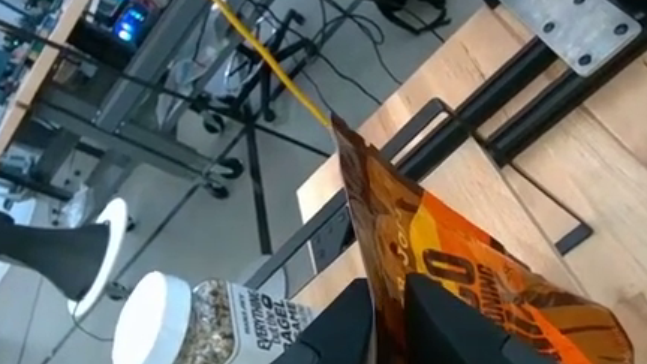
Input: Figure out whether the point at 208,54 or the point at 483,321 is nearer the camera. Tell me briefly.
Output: The nearer one is the point at 483,321.
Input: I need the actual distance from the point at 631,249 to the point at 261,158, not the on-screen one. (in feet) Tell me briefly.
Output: Around 7 feet, point to point.
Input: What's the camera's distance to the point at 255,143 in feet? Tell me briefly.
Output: Roughly 8 feet.
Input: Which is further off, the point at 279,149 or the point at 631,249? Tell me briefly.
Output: The point at 279,149 is farther.
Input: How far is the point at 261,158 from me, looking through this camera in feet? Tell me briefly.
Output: Somewhere near 8 feet.
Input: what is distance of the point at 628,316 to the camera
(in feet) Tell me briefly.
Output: I'd say 1 foot.
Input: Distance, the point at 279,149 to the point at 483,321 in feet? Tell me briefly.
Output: I'd say 8 feet.
